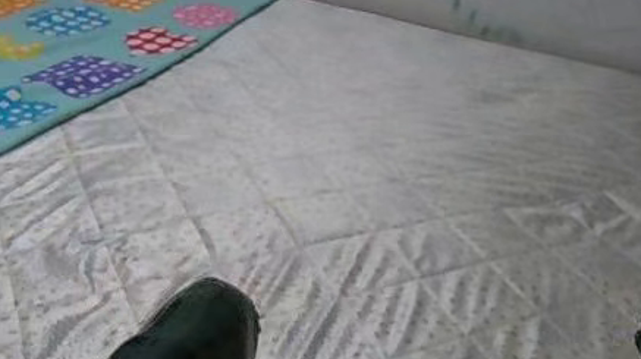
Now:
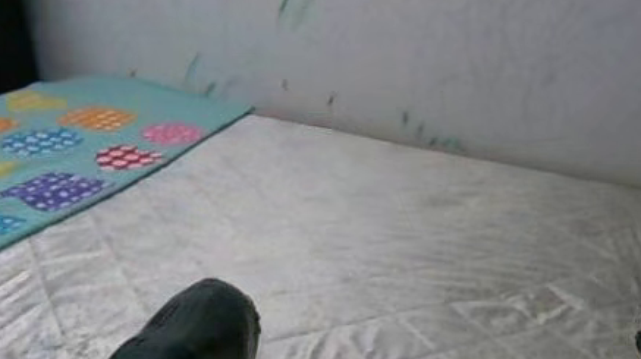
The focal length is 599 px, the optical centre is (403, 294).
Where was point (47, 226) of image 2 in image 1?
[79, 113]
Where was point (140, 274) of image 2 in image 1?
[177, 168]
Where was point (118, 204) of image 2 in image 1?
[151, 91]
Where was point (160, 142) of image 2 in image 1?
[193, 25]
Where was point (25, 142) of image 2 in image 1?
[51, 22]
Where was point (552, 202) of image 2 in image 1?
[613, 102]
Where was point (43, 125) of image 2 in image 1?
[68, 2]
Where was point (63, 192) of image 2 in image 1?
[94, 77]
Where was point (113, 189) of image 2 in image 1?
[146, 75]
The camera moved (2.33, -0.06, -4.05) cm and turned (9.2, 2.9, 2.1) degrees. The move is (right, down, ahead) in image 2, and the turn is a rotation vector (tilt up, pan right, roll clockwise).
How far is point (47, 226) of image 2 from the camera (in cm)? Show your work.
In image 1: (79, 113)
Lens distortion: small
Without the rotation = (79, 113) rotated by (-9.2, -2.9, -2.1) degrees = (46, 223)
Parallax in y = 223 - 226 = -3 px, too small to triangulate
Estimated depth ~ 92.2 cm
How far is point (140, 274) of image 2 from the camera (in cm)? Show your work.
In image 1: (177, 168)
Lens distortion: small
Without the rotation = (177, 168) rotated by (-9.2, -2.9, -2.1) degrees = (144, 273)
Parallax in x = 144 - 140 = 4 px, too small to triangulate
Estimated depth ~ 84.1 cm
